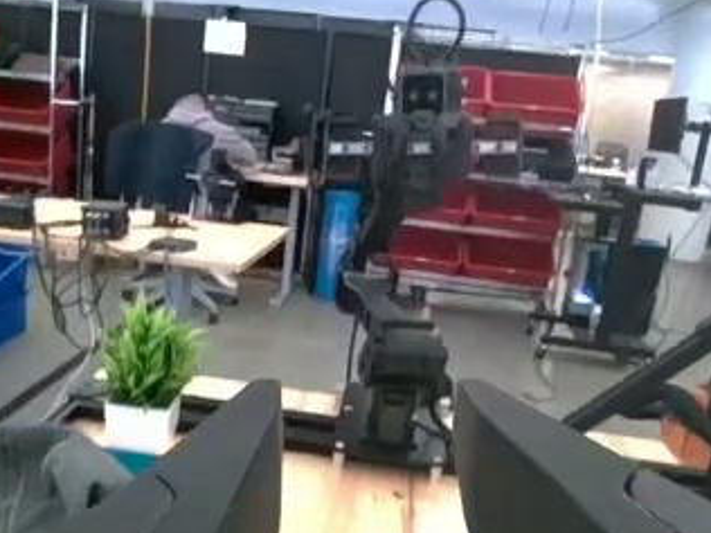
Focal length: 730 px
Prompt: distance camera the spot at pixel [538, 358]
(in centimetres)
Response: About 416.1 centimetres.

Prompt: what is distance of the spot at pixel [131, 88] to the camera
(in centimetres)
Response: About 513.8 centimetres.

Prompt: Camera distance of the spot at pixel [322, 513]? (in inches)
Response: About 27.6 inches.

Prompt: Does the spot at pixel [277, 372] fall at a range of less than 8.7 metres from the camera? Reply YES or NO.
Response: YES.

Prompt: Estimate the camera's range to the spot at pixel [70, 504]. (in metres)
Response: About 0.440 metres.

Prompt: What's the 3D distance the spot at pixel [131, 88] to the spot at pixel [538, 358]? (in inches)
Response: About 131.0 inches.

